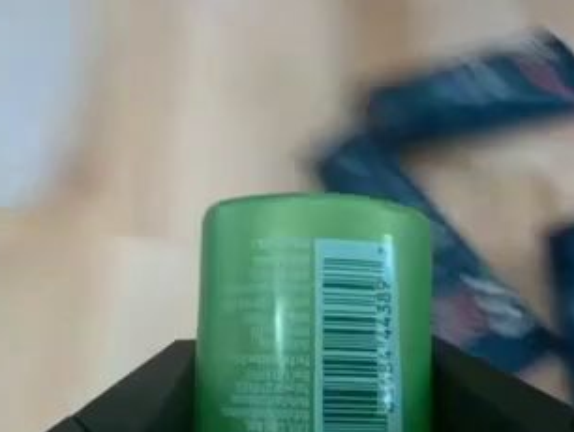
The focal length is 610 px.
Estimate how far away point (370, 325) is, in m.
0.084
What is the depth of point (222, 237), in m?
0.089
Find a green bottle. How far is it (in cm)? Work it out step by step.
Position in the image: (314, 395)
Opposite edges: (196, 387), (430, 387)
Apparent span = 430 - 196 = 234 px
Real span ~ 3.3 cm
Distance from the camera = focal length * real span / apparent span = 610 * 3.3 / 234 = 8.6 cm
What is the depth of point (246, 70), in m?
0.269
